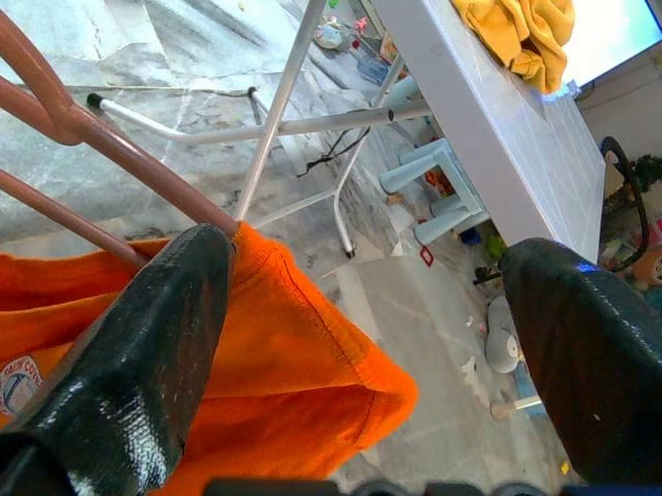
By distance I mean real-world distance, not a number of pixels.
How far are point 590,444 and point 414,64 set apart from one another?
378 mm

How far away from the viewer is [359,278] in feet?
4.32

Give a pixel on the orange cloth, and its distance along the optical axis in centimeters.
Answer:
[301, 382], 15.5 centimeters

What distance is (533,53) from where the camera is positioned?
19.12 inches

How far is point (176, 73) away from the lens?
1.11m

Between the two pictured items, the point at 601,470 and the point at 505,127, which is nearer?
the point at 601,470

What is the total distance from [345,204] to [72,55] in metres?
0.84

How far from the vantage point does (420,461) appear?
119.6 centimetres

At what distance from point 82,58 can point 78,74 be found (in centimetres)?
5.2

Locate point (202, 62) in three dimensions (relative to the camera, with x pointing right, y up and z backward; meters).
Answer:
(-0.367, 0.519, -1.198)

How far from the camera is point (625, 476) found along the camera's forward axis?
0.06 meters

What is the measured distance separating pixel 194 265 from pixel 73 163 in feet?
3.02

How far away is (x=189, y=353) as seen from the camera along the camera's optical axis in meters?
0.07

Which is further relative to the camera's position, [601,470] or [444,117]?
[444,117]

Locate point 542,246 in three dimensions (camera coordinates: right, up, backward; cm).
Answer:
(4.5, -0.1, -8.9)

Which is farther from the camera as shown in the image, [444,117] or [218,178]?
[218,178]

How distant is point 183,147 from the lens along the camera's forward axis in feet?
3.40

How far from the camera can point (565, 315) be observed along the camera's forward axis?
76mm
